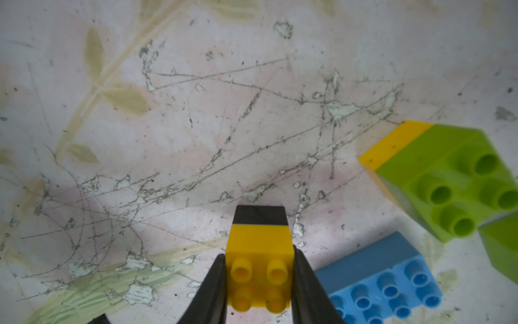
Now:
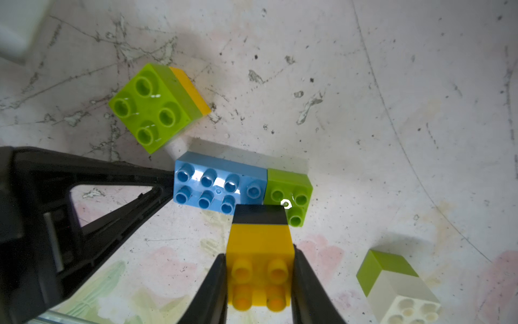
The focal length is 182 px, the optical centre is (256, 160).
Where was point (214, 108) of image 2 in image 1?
hidden
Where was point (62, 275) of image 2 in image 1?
moved
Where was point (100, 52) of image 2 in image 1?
[302, 115]
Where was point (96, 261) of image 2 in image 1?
moved
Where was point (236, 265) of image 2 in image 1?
moved
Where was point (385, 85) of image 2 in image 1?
out of view
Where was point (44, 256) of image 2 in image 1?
moved
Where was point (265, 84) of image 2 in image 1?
out of view
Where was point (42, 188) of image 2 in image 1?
moved
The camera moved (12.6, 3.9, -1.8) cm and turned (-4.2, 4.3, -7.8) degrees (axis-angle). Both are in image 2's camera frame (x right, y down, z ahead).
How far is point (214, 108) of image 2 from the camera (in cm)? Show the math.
Match in image 1: hidden, so can't triangulate
Depth ≈ 12.9 cm
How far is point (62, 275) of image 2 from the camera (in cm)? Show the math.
Match in image 1: it moved, so can't triangulate
Depth ≈ 8.4 cm
